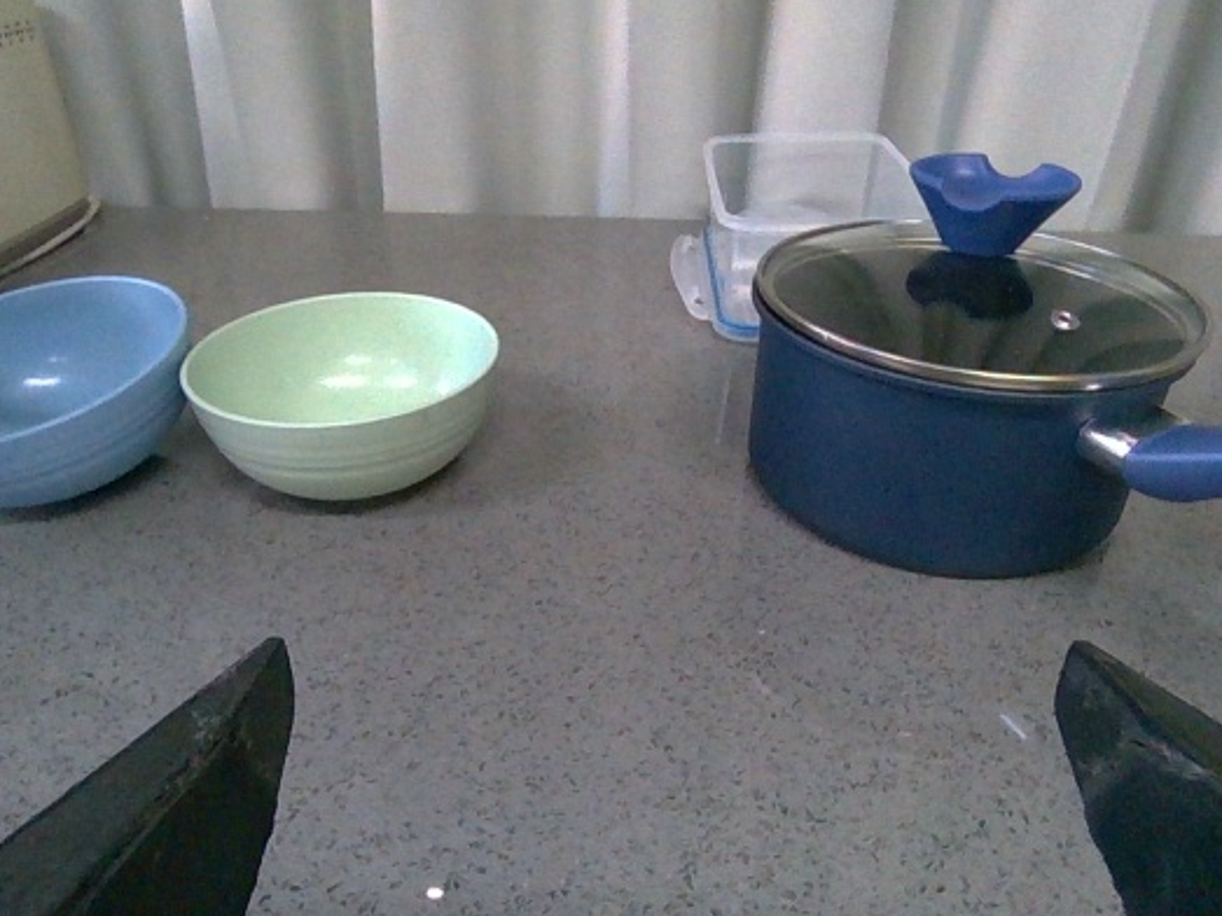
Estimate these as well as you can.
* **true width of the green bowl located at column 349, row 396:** 4.9 inches
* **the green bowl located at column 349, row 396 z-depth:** 18.2 inches
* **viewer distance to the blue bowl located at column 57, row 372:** 18.4 inches
